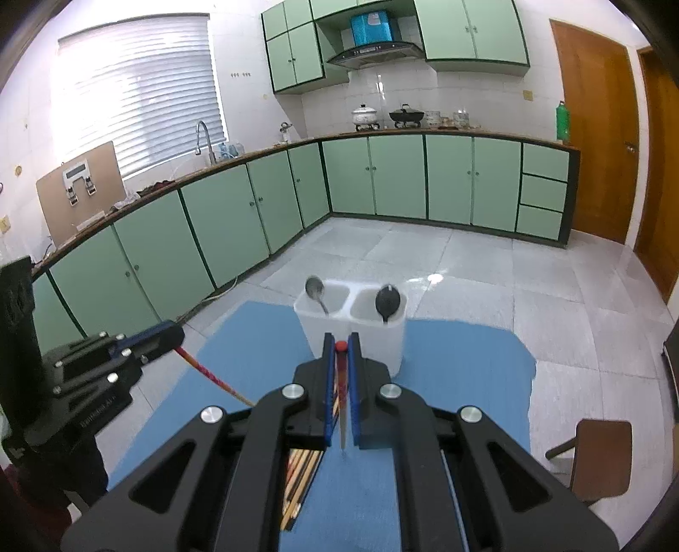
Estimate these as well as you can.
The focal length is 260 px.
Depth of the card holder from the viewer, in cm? I don't see the card holder anywhere in the frame.
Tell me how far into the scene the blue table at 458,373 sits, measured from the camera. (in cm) 34.6 cm
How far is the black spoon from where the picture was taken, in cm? 35.5 cm
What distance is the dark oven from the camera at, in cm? There isn't a dark oven in this view.
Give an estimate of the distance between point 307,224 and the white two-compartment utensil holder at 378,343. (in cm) 192.0 cm
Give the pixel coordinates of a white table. I don't see any white table in this image.
